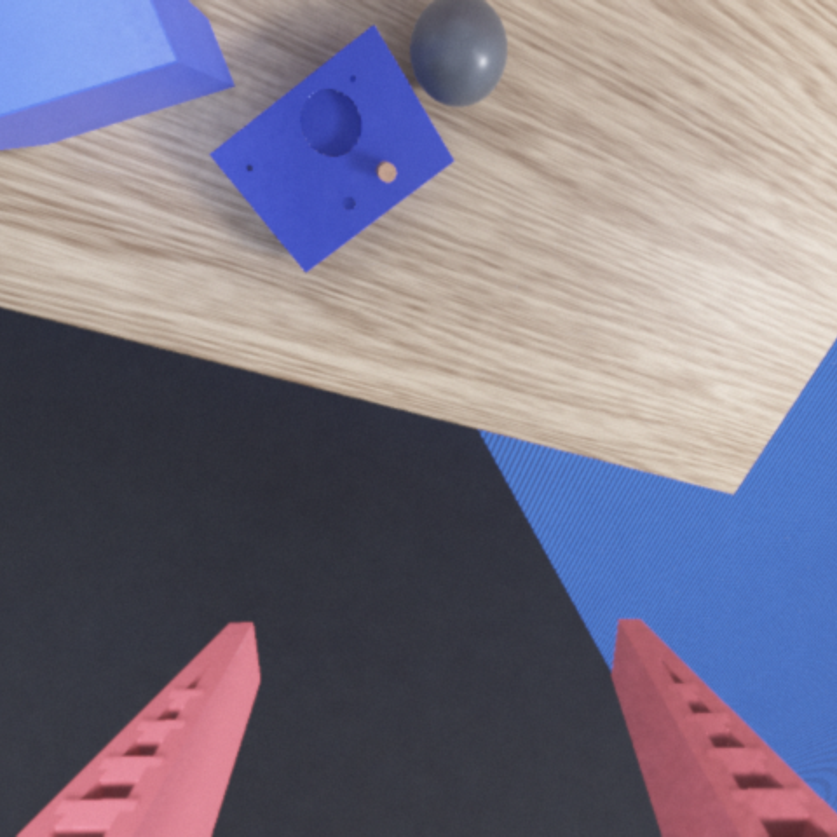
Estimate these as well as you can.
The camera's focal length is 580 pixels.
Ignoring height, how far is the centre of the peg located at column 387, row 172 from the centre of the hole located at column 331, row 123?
approximately 5 cm
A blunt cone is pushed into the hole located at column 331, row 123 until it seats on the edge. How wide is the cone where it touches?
approximately 4 cm
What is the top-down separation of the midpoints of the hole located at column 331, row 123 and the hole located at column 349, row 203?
approximately 5 cm
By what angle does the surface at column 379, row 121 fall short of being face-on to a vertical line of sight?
approximately 0°
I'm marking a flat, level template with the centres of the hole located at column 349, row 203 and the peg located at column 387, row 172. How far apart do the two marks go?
approximately 3 cm
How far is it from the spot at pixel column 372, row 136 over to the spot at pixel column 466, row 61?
approximately 8 cm
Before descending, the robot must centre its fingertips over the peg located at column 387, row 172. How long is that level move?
approximately 7 cm
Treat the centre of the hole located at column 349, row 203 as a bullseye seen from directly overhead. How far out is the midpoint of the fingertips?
approximately 4 cm
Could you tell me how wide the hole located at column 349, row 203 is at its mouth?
approximately 1 cm
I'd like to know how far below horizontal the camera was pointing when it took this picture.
approximately 61°
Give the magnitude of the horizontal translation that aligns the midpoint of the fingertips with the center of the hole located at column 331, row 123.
approximately 9 cm
